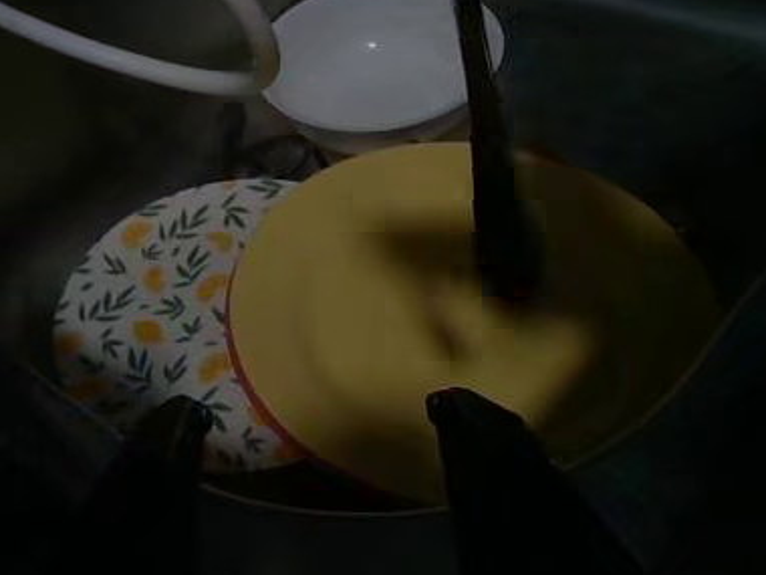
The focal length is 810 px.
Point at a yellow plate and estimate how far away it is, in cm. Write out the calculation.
Pixel: (361, 313)
Opposite edges: (241, 373), (685, 249)
Apparent span = sqrt((685 - 241)^2 + (373 - 249)^2) = 461 px
True span ≈ 19.8 cm
Distance = focal length * true span / apparent span = 810 * 19.8 / 461 = 34.8 cm
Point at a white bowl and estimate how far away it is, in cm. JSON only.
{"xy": [369, 77], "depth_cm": 49.0}
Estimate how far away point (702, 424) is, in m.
0.15
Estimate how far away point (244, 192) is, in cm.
45.7
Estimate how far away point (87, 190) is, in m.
0.45
